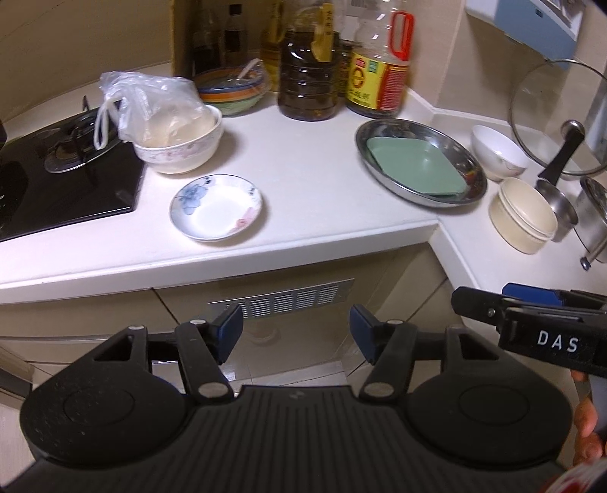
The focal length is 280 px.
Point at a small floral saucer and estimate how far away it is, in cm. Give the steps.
Location: (216, 207)
Edge pixels: (170, 220), (261, 194)
Size in pixels = √((261 − 170)² + (220 − 194)²) = 95 px
Physical size ≈ 10.5 cm
Distance = focal length × physical size ÷ size in pixels = 280 × 10.5 ÷ 95 = 30.9 cm
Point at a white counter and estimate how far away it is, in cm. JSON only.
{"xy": [304, 159], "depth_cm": 39.5}
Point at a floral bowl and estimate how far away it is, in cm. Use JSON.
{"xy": [182, 146], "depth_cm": 30.5}
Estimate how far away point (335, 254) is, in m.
0.326
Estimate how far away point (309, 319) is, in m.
0.530
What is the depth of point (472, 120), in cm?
46.0
